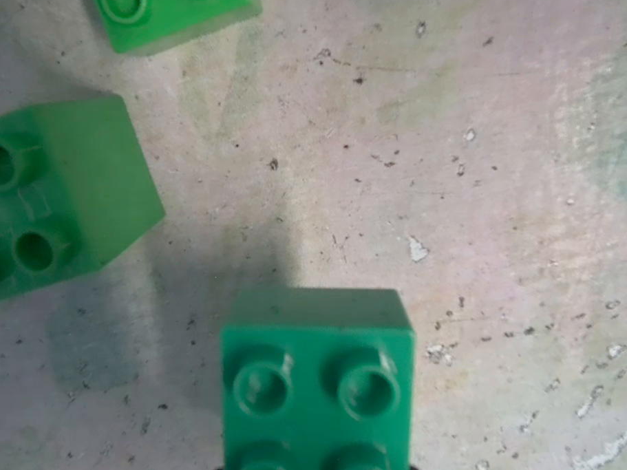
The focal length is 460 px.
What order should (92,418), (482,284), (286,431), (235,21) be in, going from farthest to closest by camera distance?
1. (92,418)
2. (482,284)
3. (235,21)
4. (286,431)

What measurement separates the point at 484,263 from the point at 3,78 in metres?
0.13

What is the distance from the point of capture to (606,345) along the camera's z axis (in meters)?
0.13

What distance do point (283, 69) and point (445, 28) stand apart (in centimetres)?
3.9

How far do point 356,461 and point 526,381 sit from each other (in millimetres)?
82

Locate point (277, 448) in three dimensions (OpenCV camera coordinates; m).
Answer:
(-0.006, 0.032, 0.077)

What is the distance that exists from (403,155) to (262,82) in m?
0.04

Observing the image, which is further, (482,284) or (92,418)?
(92,418)

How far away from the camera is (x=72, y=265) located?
0.293 feet

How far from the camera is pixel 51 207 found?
0.282 feet

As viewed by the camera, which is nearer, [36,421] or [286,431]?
[286,431]

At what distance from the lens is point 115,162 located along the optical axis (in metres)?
0.10

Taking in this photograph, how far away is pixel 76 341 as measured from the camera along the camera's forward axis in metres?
0.14

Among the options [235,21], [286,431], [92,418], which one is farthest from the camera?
[92,418]

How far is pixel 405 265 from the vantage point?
126 millimetres

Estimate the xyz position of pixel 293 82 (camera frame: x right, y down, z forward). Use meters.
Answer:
(-0.005, -0.035, 0.112)

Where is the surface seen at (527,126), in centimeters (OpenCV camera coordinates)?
(5.3, -2.5, 11.3)

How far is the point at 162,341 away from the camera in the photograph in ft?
0.45

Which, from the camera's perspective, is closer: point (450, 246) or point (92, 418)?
point (450, 246)

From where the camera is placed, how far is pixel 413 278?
12.7 centimetres

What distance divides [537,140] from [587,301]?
45 mm

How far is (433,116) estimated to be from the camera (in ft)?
0.37

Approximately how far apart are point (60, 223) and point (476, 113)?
94 millimetres
